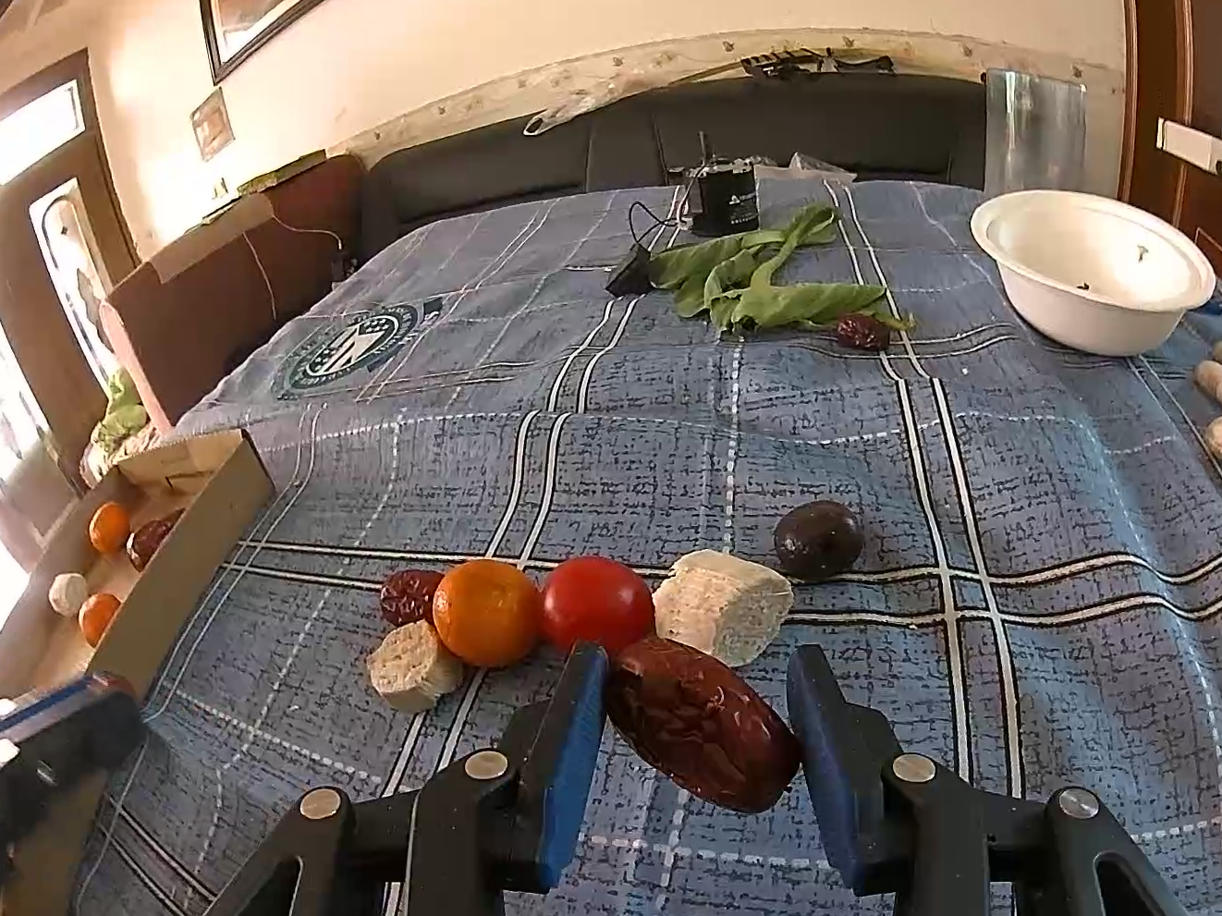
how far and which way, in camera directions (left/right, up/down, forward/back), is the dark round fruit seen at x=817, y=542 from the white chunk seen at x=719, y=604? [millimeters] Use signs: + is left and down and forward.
(-30, -14, +25)
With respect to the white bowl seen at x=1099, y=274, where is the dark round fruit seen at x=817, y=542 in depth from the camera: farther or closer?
closer
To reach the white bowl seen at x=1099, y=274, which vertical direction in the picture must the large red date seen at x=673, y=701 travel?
up
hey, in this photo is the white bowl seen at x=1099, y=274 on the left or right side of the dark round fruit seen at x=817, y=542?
right
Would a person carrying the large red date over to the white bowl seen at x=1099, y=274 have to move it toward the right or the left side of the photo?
right
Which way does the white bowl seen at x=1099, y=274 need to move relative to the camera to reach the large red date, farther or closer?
closer
